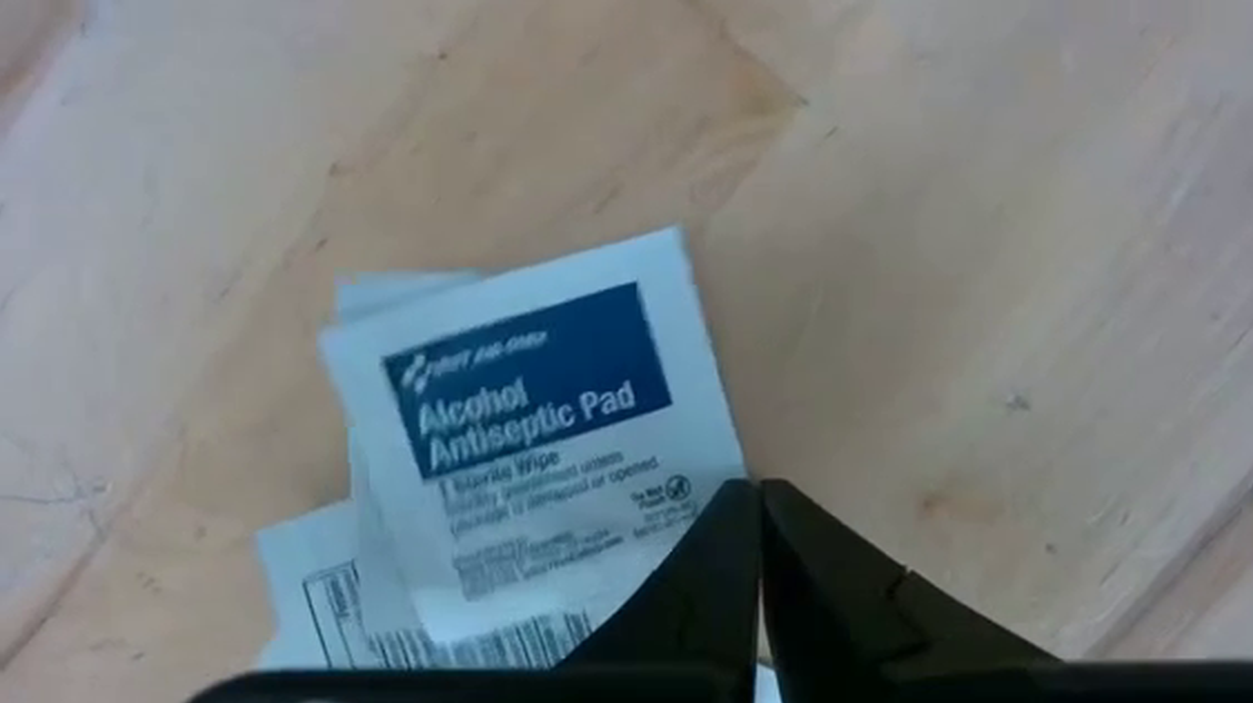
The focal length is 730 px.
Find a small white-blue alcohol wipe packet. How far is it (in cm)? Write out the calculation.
Pixel: (526, 381)
Edges: (370, 486), (721, 386)
Size in the image = sqrt((721 - 370)^2 + (486 - 386)^2) = 365 px
Actual size: about 5.4 cm
Distance from the camera = focal length * actual size / size in the image = 730 * 5.4 / 365 = 10.8 cm
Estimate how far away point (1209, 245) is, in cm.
10.6
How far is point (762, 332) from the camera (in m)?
0.108
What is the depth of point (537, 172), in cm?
10.5
